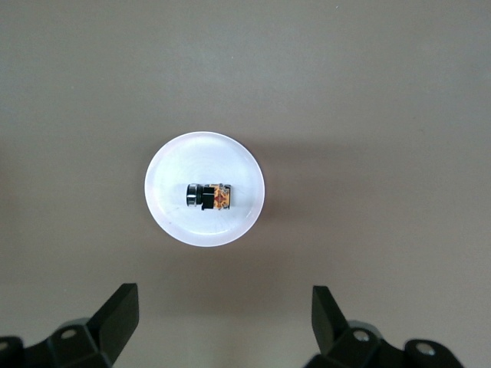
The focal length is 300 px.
how far do the fingers have to go forward to get to the plate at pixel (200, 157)
Reply in plain English. Still 31 cm.
Relative to the gripper, is the plate on the left? yep
Need the vertical delta between the gripper's pointing axis and the plate in end-effector coordinates. Reply in plain English. The plate is 7 cm up.
